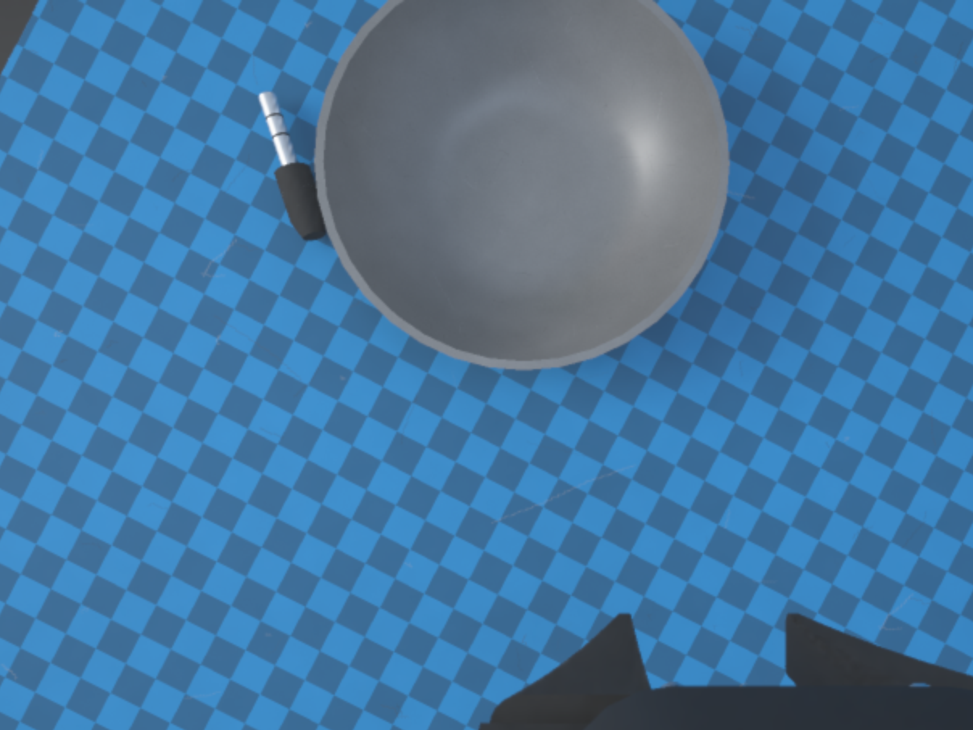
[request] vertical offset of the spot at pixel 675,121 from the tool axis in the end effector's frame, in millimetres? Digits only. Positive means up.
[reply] +156
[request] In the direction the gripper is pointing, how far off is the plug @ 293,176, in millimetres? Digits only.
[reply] 100
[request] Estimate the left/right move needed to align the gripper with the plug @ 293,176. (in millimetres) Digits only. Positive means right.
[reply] -133
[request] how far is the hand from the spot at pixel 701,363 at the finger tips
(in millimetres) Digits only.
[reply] 138
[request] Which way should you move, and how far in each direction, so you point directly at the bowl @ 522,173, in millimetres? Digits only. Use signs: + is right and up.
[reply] (-50, +143)
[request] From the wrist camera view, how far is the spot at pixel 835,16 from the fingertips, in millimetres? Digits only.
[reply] 251
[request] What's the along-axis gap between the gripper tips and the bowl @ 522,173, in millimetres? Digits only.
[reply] 113
